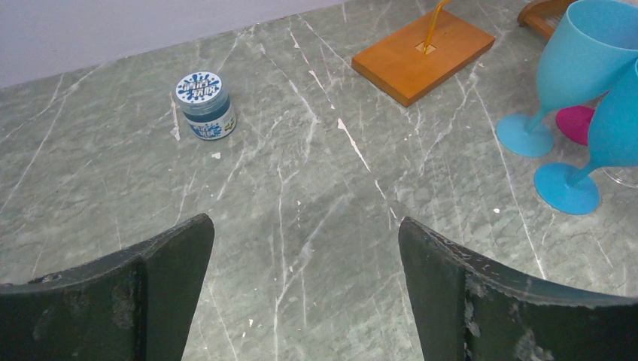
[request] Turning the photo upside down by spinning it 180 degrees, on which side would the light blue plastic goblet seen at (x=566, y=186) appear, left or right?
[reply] left
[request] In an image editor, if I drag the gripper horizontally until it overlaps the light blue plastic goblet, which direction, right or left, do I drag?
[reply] right
